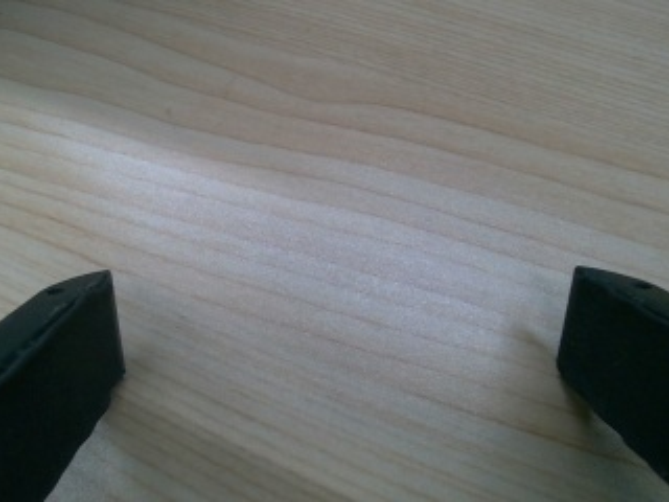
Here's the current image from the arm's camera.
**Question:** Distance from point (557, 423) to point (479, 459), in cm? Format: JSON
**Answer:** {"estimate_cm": 1.9}

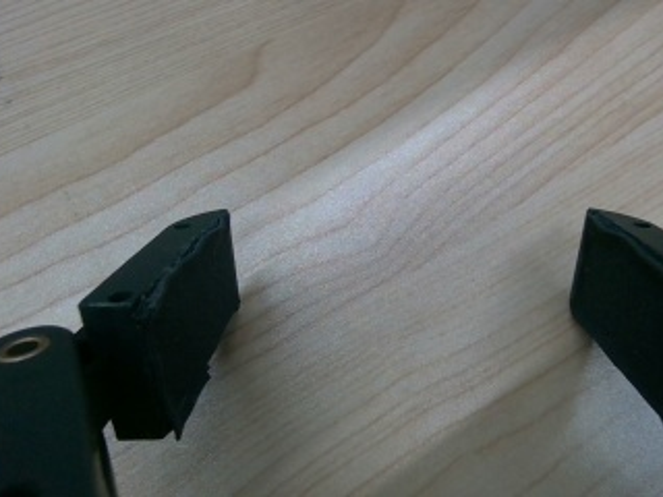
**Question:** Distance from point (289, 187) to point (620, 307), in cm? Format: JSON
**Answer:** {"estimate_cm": 8.1}

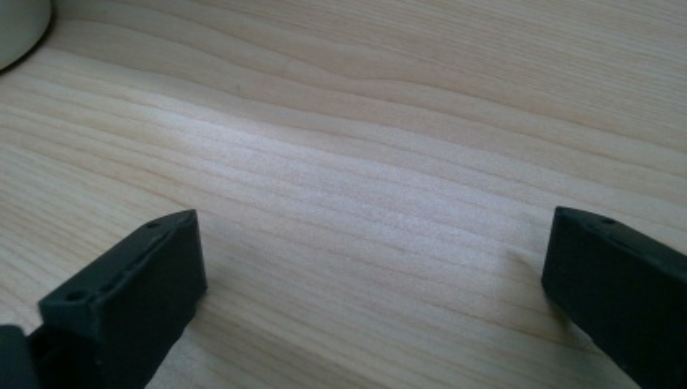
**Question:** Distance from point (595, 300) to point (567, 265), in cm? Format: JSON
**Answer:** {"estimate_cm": 0.9}

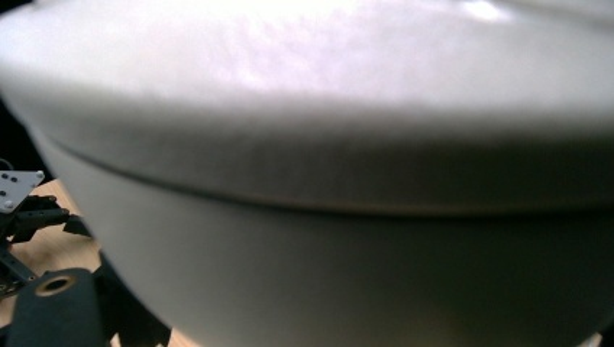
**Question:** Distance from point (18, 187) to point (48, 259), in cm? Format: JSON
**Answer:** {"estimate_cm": 9.0}

